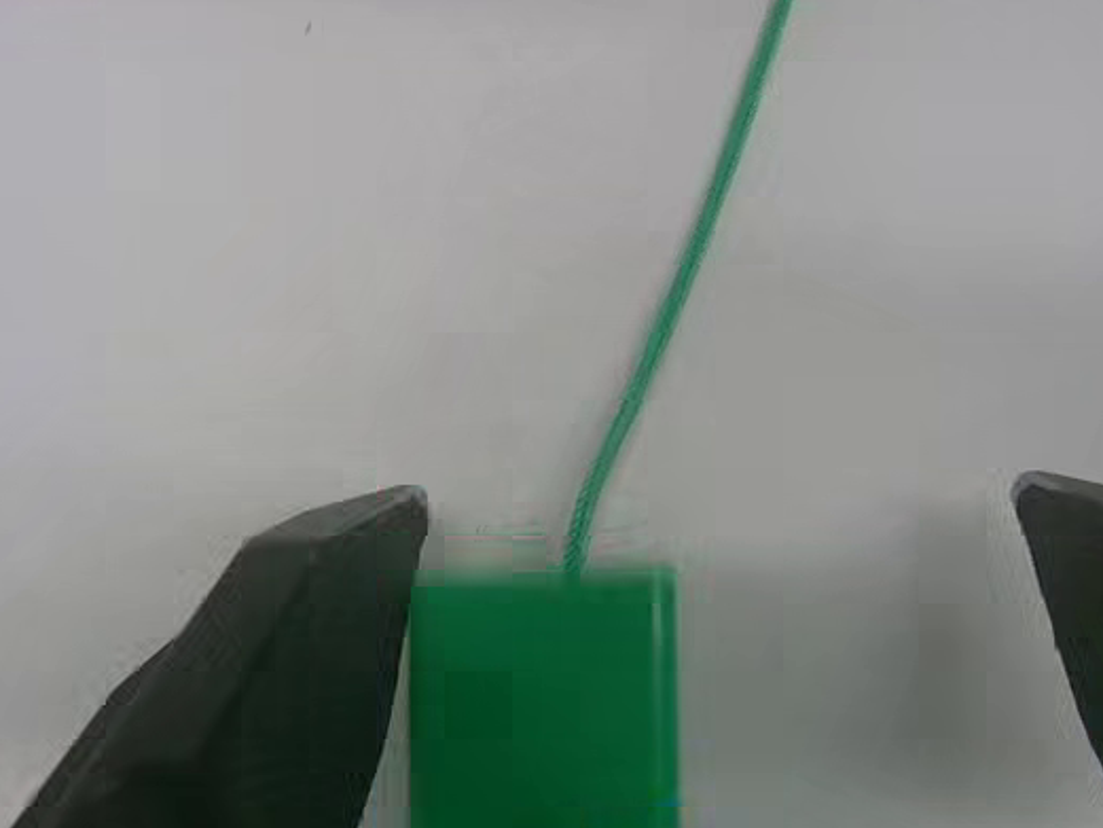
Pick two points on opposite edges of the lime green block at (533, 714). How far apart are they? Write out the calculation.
Actual size ≈ 2.8 cm
Edges: (411, 714), (674, 714)
Apparent size = 674 − 411 = 263 px
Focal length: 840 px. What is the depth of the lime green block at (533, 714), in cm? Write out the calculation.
Distance from the camera = focal length × actual size ÷ apparent size = 840 × 2.8 ÷ 263 = 8.9 cm
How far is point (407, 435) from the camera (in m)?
0.12
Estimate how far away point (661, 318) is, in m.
0.12
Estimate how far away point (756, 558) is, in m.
0.11
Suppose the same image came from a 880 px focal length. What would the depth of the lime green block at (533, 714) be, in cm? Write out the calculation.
Distance from the camera = focal length × actual size ÷ apparent size = 880 × 2.8 ÷ 263 = 9.4 cm
